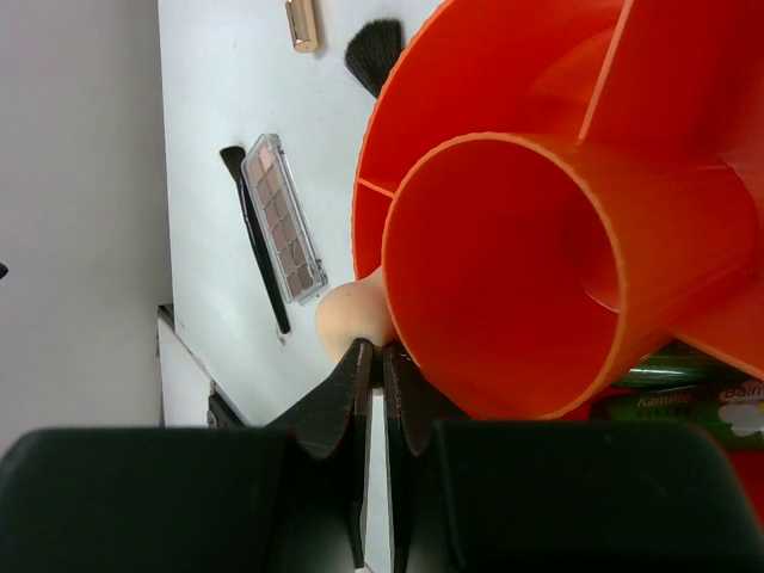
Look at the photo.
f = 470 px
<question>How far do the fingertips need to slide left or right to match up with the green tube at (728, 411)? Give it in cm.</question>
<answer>right: 8.8cm</answer>
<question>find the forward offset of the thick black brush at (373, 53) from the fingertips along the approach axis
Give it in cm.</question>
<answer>18.3cm</answer>
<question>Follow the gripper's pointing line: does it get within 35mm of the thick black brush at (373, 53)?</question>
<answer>yep</answer>
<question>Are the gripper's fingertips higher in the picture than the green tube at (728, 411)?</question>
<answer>yep</answer>
